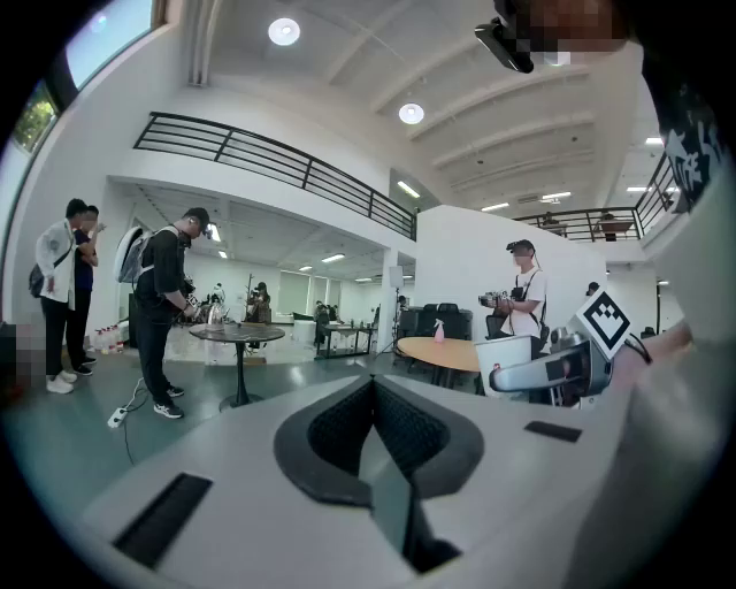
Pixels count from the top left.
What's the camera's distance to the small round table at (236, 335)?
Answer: Estimated at 62 centimetres.
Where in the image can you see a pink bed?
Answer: I don't see the pink bed anywhere in the frame.
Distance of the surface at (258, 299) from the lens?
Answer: The surface at (258, 299) sits about 191 centimetres away.
